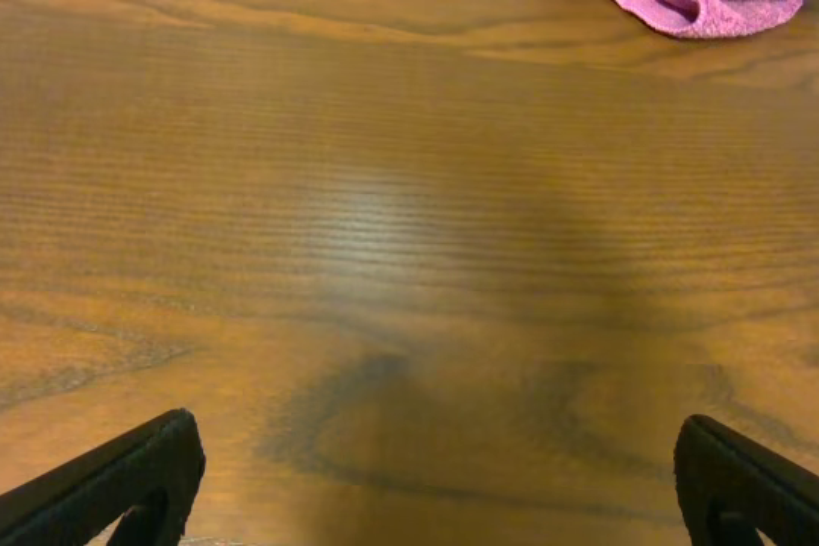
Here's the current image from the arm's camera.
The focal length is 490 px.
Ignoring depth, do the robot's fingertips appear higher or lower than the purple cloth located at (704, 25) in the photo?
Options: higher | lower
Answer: lower
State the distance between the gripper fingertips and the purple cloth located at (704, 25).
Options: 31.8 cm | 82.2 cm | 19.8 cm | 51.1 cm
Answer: 31.8 cm
